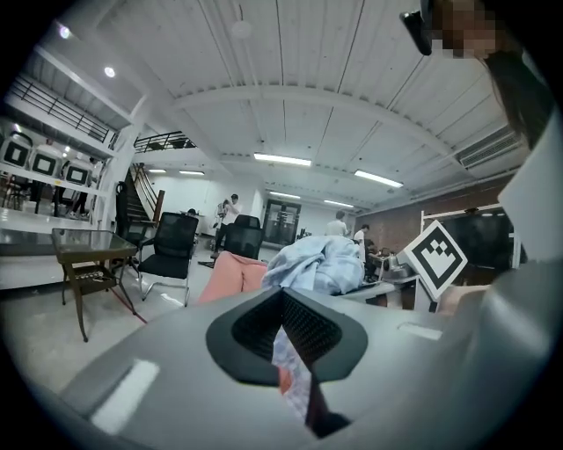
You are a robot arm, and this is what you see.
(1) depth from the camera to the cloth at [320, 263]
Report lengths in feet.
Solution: 0.5
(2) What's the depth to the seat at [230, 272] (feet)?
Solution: 1.7
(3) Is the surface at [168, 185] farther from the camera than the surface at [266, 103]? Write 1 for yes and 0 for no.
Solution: 1
